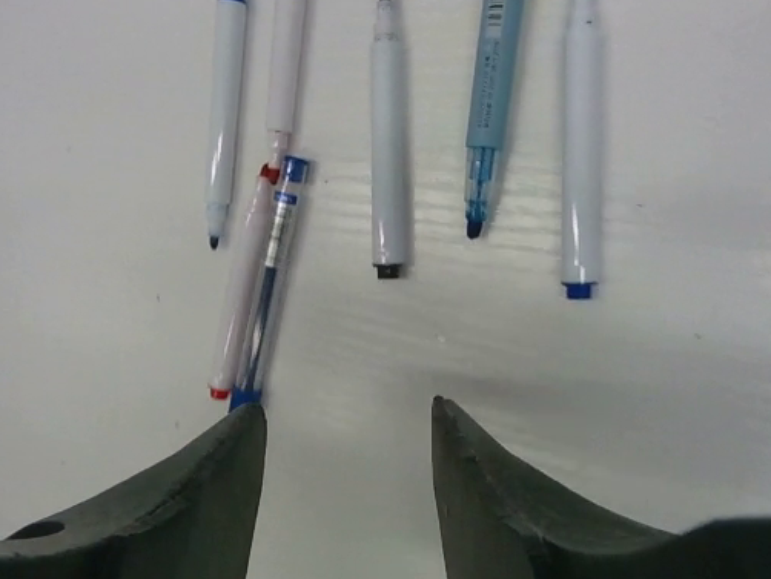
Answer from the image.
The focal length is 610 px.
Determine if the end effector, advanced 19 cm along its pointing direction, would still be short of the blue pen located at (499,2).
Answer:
No
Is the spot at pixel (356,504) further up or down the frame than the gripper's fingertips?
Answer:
Down
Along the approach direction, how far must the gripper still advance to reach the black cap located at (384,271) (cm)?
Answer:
5.9 cm
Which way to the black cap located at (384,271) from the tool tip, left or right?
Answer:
Right
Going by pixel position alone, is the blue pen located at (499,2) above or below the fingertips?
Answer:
Above
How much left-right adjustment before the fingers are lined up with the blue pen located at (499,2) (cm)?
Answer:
4.1 cm to the right
